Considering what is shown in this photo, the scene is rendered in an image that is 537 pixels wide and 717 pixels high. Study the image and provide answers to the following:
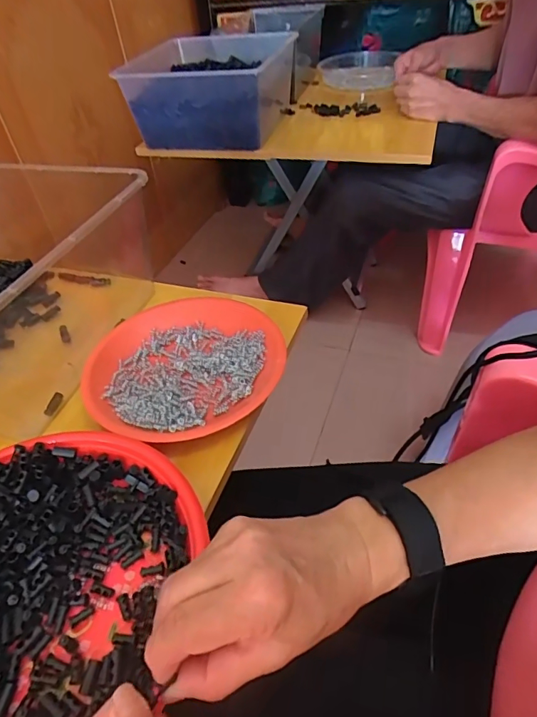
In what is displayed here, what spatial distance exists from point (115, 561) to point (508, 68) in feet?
3.49

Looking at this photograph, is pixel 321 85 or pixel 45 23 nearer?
pixel 45 23

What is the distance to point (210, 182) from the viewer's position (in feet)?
5.59

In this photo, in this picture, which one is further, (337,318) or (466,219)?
(337,318)

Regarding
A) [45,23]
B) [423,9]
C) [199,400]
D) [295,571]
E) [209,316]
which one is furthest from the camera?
[423,9]

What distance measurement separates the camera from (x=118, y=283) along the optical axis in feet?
1.99

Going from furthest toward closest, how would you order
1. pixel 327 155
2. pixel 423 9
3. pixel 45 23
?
pixel 423 9
pixel 45 23
pixel 327 155

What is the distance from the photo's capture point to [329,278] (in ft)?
4.17

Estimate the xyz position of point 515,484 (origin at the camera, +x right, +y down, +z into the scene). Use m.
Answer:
(0.149, 0.076, 0.279)

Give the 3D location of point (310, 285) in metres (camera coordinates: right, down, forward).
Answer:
(0.119, -0.205, 1.300)

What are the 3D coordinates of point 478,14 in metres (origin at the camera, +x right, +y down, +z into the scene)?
(0.586, -0.956, 1.288)

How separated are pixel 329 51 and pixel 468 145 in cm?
52.7

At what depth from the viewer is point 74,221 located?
3.342 ft

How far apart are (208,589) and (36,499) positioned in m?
0.20

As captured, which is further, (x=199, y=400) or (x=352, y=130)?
(x=352, y=130)

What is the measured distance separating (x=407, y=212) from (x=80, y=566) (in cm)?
87.6

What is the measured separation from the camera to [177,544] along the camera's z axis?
0.33 m

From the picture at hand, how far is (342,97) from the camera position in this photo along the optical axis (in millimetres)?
1179

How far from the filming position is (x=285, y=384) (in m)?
1.18

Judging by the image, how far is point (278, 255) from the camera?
1.52 metres

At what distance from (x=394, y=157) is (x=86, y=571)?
81.7 centimetres

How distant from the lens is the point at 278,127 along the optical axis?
1.06 m

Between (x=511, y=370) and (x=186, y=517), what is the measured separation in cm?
32.2
